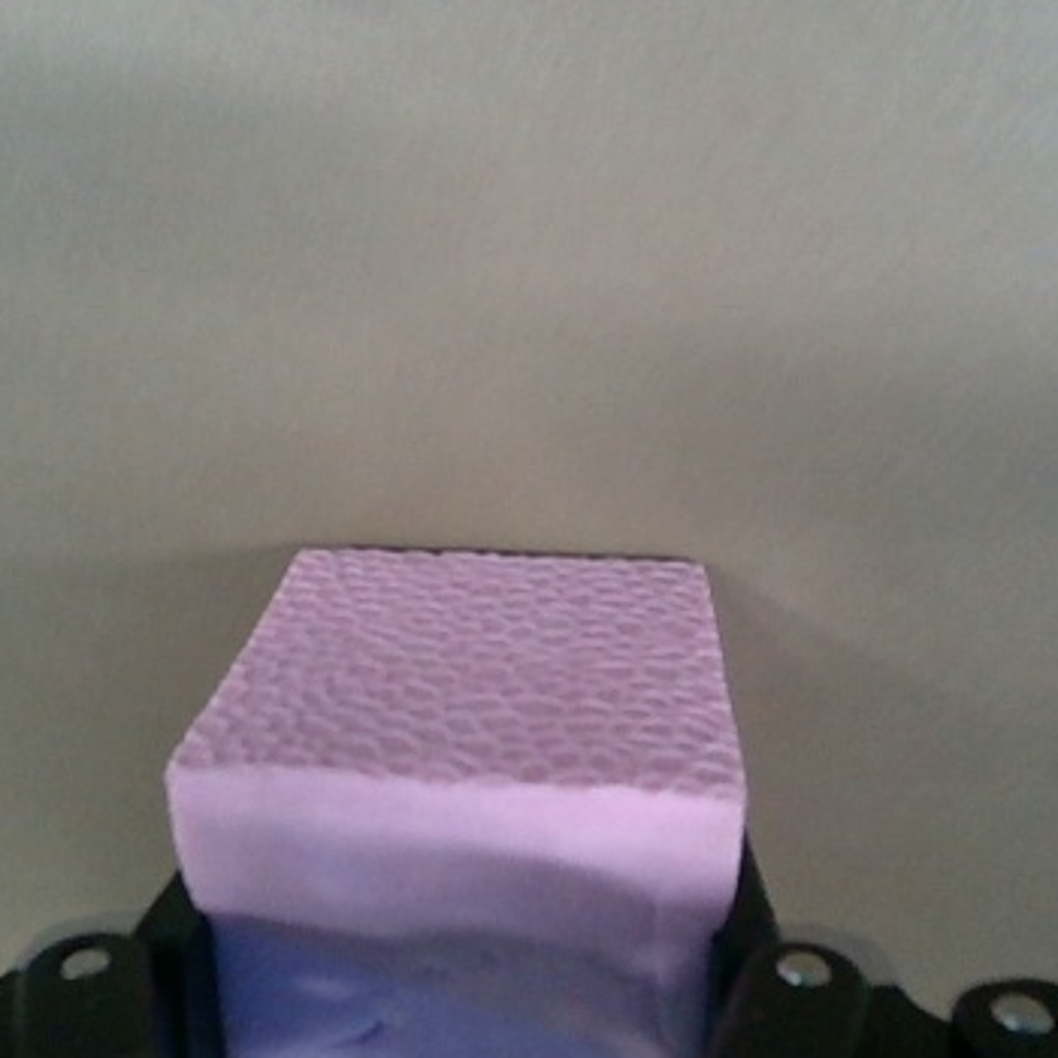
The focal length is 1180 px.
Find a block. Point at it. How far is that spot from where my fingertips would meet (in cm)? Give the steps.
Where the fingertips would meet: at (480, 897), depth ≈ 16.4 cm
Block: at (460, 775), depth ≈ 11.7 cm
Ahead = object depth - fingertip depth = 11.7 - 16.4 = -4.7 cm
Right of the fingertips ≈ 0.1 cm
Down from the fingertips ≈ -3.0 cm
Distance = sqrt(ahead^2 + right^2 + down^2) = sqrt((-4.7)^2 + 0.1^2 + (-3.0)^2) = 5.6 cm
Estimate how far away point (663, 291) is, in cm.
16.2
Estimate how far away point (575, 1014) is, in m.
0.123
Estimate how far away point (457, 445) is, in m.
0.170
